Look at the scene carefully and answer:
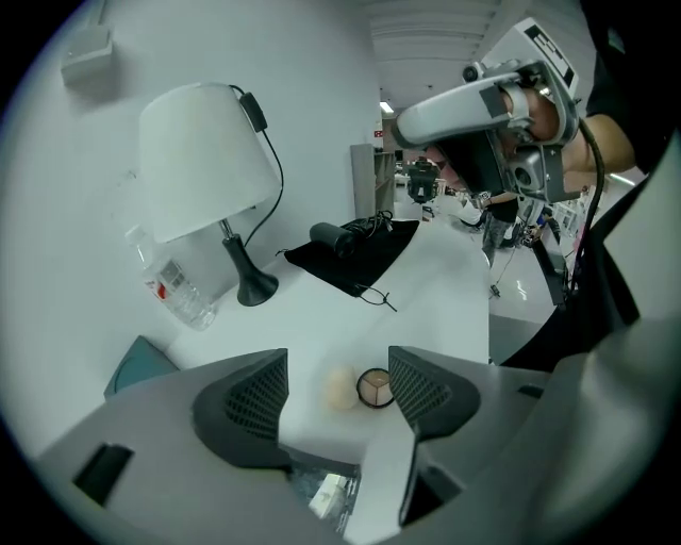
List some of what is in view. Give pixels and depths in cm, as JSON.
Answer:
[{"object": "beige sponge", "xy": [338, 389], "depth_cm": 16.1}, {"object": "round compact", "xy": [375, 389], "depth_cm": 16.8}]

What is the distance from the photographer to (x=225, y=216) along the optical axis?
0.488 ft

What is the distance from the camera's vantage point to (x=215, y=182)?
0.133m

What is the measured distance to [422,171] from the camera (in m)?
2.444

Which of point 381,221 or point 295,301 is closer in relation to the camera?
point 295,301

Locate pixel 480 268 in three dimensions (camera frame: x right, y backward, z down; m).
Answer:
(0.347, -0.325, -0.010)

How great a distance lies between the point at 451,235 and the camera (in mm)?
448

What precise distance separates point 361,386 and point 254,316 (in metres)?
0.234

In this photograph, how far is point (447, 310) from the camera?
0.257 m

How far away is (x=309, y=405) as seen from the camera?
0.172m

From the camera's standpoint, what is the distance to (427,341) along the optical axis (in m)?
0.221

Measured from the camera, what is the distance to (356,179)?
917 mm

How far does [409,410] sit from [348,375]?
12.7 cm

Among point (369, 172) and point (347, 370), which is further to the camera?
point (369, 172)

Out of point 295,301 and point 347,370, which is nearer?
point 347,370

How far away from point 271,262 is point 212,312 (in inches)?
7.80

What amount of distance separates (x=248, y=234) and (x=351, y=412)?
1.466 feet

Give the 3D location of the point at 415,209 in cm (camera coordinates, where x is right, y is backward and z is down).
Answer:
(137.7, -268.3, -116.9)
